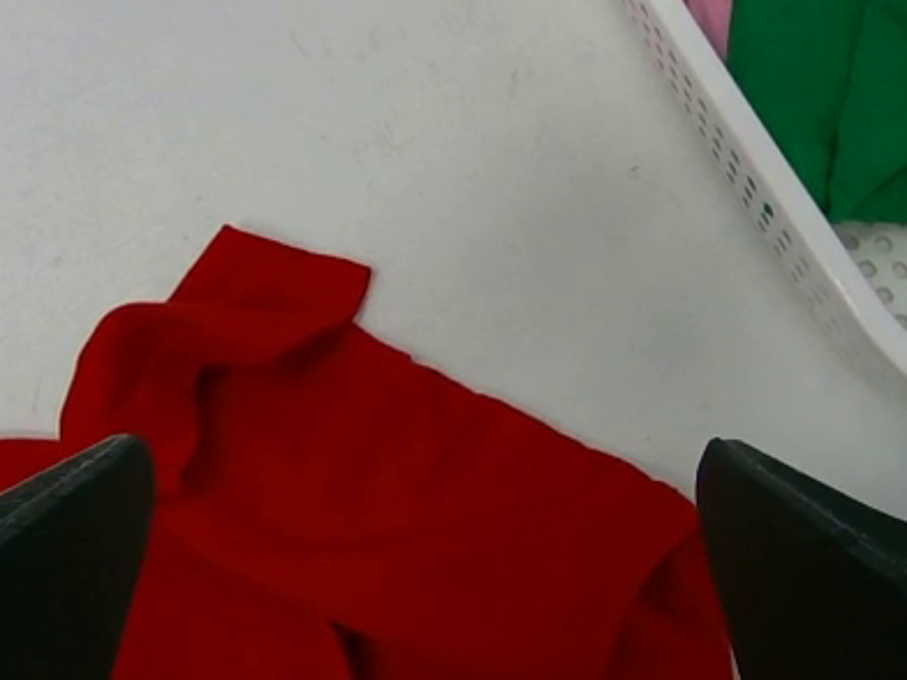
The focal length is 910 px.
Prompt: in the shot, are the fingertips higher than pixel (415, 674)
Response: yes

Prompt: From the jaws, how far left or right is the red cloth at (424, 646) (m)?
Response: 0.003 to the right

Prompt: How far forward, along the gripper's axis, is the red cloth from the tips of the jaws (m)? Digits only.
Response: 0.034

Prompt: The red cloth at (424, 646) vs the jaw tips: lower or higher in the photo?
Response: lower

